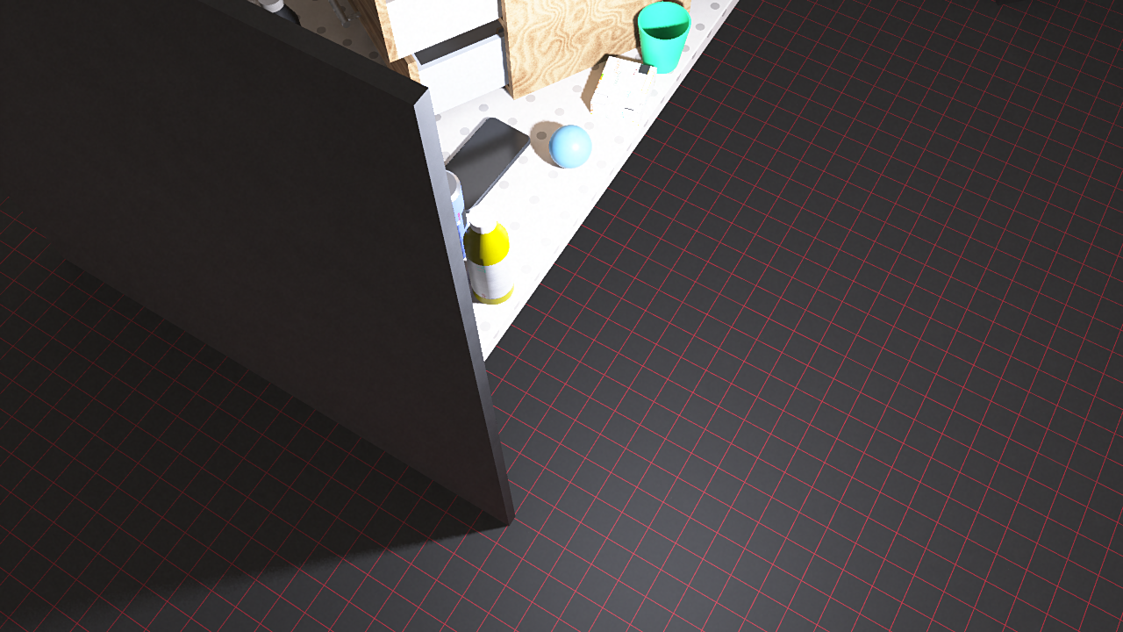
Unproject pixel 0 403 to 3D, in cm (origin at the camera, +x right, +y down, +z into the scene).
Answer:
(-105.1, 16.4, 186.8)

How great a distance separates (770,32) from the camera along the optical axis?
7.424 ft

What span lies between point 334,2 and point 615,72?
0.395 m

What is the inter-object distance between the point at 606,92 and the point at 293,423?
0.897m

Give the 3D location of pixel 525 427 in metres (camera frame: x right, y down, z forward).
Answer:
(-0.067, 0.203, 1.828)

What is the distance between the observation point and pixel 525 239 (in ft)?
4.157

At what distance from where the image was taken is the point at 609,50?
1.387 m

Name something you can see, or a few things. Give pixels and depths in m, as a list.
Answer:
- ball (570, 147): 1.271 m
- cup (663, 27): 1.382 m

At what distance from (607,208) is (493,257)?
94.9 cm

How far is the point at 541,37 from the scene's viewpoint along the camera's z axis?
51.03 inches

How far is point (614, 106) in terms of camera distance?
1.329 metres

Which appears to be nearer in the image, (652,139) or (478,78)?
(478,78)

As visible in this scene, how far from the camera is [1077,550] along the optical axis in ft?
5.594

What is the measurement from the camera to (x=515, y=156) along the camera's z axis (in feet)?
4.324

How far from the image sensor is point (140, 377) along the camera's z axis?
6.194 ft

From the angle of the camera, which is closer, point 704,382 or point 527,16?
point 527,16

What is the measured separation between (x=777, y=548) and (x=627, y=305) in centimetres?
53.6

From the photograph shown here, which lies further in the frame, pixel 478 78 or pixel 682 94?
pixel 682 94
